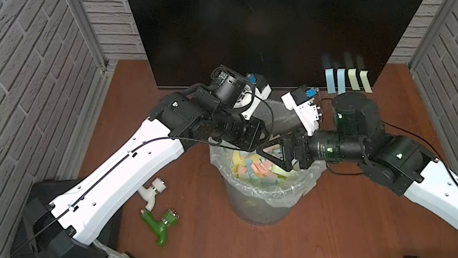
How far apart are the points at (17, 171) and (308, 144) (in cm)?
70.8
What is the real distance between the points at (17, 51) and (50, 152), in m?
0.31
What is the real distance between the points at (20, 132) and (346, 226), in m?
0.86
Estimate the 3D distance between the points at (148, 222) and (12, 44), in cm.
54.8
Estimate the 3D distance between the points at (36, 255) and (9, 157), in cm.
42.5
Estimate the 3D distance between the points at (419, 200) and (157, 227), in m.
0.62
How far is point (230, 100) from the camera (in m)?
0.56
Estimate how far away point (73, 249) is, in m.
0.39
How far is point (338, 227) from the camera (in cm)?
86.0
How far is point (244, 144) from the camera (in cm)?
62.3
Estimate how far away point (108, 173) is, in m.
0.44
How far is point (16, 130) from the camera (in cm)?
79.5
